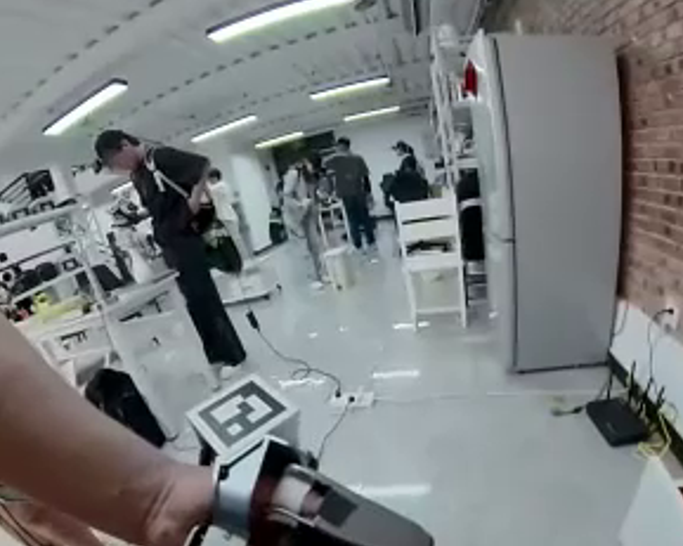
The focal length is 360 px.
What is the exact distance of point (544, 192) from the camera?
1.389 meters

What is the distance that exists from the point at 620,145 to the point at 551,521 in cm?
148.9

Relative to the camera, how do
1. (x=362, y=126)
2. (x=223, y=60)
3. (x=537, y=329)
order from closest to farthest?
1. (x=537, y=329)
2. (x=223, y=60)
3. (x=362, y=126)

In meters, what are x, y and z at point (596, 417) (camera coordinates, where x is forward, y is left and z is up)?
(1.138, -1.026, -0.524)

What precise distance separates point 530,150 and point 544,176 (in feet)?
0.394

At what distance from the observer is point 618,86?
1219 millimetres

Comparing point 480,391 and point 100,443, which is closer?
point 100,443

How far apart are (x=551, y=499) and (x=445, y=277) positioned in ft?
7.273

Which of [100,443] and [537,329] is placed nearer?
[100,443]

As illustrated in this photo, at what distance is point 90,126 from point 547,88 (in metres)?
5.895

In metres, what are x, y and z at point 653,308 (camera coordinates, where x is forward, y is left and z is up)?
(1.178, -1.276, -0.067)

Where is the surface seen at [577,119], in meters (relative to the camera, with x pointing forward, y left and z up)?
(1.291, -0.914, 0.673)

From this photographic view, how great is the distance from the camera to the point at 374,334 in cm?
243.9

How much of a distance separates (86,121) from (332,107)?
3.474 metres

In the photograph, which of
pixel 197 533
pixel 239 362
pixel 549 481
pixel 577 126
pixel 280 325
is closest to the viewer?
pixel 197 533

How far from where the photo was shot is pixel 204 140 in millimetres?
5697

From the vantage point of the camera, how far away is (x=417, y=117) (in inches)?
198.99

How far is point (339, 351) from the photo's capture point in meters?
2.303

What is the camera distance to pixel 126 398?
1639 millimetres

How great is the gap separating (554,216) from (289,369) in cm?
170.0

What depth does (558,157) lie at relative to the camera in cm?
134.3

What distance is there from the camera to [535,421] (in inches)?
49.25

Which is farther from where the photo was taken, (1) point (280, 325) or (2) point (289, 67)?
(2) point (289, 67)
